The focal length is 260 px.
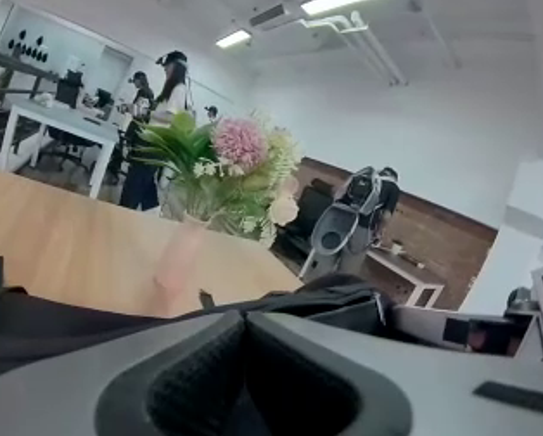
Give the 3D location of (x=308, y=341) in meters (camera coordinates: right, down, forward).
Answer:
(0.013, 0.041, 0.084)

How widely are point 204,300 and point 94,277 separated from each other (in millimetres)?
180

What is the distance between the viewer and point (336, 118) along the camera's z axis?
3704 mm

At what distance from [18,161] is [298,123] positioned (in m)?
3.92

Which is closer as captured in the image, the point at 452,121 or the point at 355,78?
the point at 452,121

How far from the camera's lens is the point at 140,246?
0.48 meters

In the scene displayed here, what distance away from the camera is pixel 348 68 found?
12.124 ft

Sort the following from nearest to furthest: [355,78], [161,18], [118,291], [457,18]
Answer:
1. [118,291]
2. [457,18]
3. [355,78]
4. [161,18]

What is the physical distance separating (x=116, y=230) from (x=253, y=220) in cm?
32.9

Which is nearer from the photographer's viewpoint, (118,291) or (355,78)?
(118,291)

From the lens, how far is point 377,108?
3.25m

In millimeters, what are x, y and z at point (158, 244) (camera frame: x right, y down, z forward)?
(-238, 61, 522)

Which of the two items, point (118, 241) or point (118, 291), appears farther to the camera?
point (118, 241)

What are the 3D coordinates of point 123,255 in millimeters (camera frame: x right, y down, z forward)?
(-261, 72, 422)

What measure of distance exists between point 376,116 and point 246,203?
11.489 feet

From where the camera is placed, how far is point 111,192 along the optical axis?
2.63m

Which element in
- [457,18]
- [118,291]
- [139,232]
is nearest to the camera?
[118,291]

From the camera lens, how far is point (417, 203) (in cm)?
278.0

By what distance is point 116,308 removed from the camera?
0.989 feet

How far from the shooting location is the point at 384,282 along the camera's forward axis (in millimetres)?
2857

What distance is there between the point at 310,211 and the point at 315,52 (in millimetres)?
2725

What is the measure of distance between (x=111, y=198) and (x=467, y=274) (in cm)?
373.1

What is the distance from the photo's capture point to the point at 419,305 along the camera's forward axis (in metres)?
2.54
